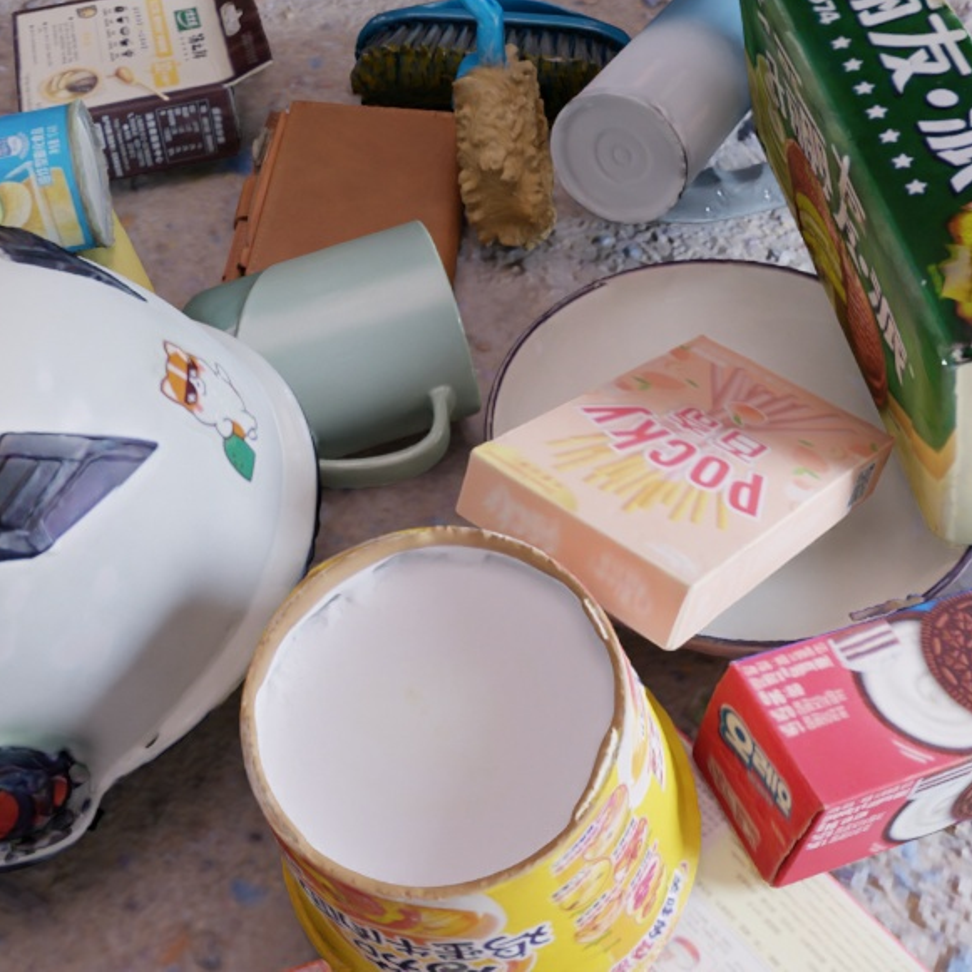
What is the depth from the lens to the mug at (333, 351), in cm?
61.4
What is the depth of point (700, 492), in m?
0.509
